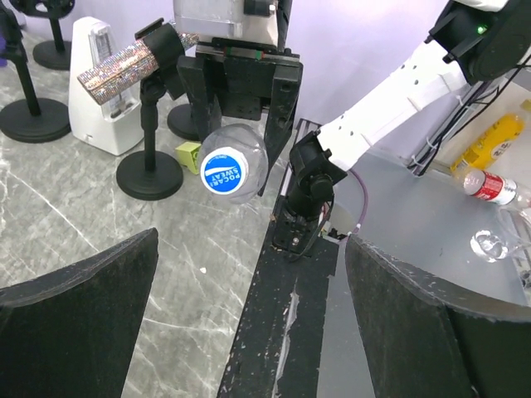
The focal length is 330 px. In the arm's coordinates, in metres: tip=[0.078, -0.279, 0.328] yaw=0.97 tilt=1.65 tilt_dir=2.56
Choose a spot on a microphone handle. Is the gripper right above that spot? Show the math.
Microphone handle: pixel (124, 66)
Spot straight below the gripper: below the picture
Offset right in the picture ≈ -0.147 m
Offset up in the picture ≈ 0.281 m
Picture right, in the arm's axes = (cos(yaw), sin(yaw)) = (cos(0.97), sin(0.97)) = (0.565, 0.825)
Picture up, in the arm's axes = (-sin(yaw), cos(yaw)) = (-0.825, 0.565)
Move = offset right * picture right + offset up * picture up = -0.147 * (0.565, 0.825) + 0.281 * (-0.825, 0.565) = (-0.315, 0.037) m
Goal = tip + move = (0.078, -0.279) + (-0.315, 0.037) = (-0.237, -0.242) m
Length of the move = sqrt((-0.315)^2 + 0.037^2) = 0.317 m
Lined up (within 0.02 m)? 0.317 >= 0.02, so no
